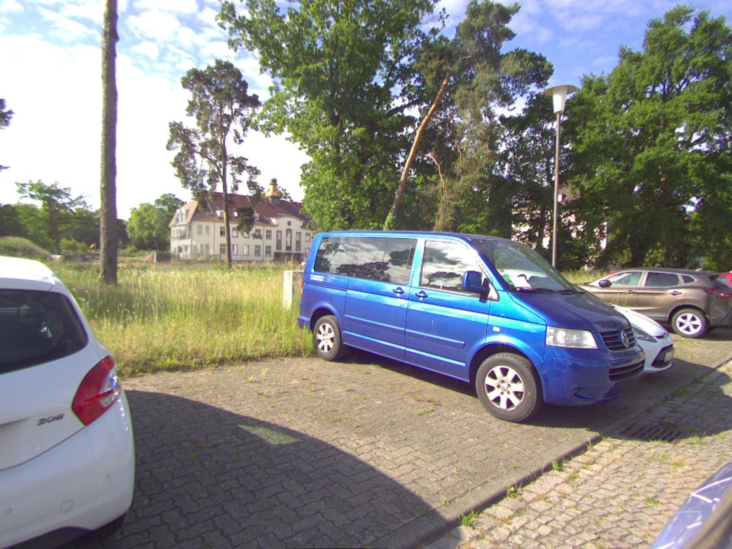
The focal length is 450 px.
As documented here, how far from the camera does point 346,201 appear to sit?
126 ft

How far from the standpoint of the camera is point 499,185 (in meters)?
45.1

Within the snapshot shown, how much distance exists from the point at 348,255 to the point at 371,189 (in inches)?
1213

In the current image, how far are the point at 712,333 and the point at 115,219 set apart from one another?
16.5 m

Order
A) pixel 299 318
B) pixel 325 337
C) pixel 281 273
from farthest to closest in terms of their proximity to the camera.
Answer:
pixel 281 273 → pixel 299 318 → pixel 325 337

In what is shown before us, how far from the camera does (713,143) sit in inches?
1991

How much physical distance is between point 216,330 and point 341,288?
6.60 ft

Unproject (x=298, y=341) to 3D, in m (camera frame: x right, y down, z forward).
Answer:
(-1.10, 1.04, 7.35)

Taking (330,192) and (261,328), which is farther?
(330,192)

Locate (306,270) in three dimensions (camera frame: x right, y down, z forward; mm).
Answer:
(-988, -60, 7442)

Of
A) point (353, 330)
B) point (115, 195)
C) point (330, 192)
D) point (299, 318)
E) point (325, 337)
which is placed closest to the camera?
point (353, 330)

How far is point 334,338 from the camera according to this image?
6855 millimetres

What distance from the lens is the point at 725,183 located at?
1648 inches

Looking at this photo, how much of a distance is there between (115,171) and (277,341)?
979 centimetres

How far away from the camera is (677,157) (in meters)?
43.1

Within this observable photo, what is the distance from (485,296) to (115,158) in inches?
510

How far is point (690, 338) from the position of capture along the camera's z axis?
35.2 feet

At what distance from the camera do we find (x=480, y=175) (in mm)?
33532

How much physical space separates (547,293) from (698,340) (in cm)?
816

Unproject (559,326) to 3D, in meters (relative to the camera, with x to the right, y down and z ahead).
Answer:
(1.86, 0.48, 4.49)

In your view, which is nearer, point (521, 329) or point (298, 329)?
point (521, 329)

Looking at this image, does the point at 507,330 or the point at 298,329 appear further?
the point at 298,329

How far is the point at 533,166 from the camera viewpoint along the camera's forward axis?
1800 inches
